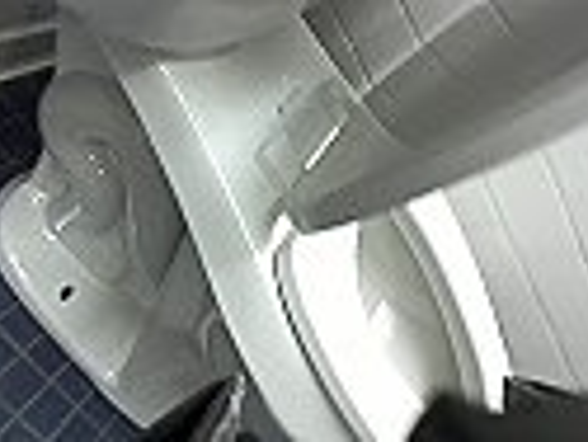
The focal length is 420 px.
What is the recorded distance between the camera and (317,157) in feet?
1.115

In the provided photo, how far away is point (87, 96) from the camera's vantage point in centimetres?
40.6

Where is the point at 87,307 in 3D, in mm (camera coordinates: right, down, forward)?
(-284, 120, 576)

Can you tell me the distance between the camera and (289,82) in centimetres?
36.2

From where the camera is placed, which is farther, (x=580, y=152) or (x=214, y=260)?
(x=580, y=152)

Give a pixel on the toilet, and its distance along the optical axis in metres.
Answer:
(87,260), 0.568 metres

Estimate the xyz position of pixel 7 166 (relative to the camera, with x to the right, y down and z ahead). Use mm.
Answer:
(-393, -74, 579)

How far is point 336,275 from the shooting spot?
0.313m

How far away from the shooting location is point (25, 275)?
1.761 ft

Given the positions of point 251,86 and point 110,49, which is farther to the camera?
point 251,86

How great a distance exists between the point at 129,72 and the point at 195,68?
0.135 ft

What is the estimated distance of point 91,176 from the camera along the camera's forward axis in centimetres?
46.1

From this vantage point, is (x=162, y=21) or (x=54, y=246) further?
(x=54, y=246)

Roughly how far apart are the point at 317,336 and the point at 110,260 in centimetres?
39.0

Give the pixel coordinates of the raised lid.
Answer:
(486, 143)

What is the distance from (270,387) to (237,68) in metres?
0.227

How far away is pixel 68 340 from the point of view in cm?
56.0

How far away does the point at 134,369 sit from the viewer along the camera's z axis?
0.603 metres

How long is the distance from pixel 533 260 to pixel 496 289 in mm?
70
